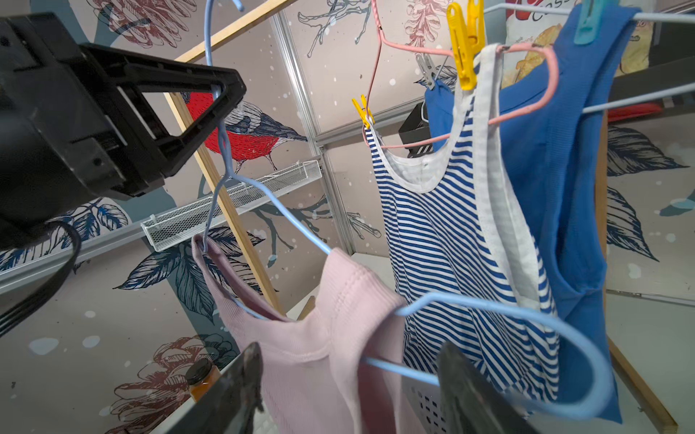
If the gripper slid straight sideways into the yellow clothespin at (x=469, y=82), which side of the yellow clothespin at (x=469, y=82), as the camera sees it, would not take the hit, left or right?
right
Would the yellow clothespin at (x=469, y=82) have to shift right in the image to move horizontally toward the teal clothespin at (x=587, y=23)?
yes
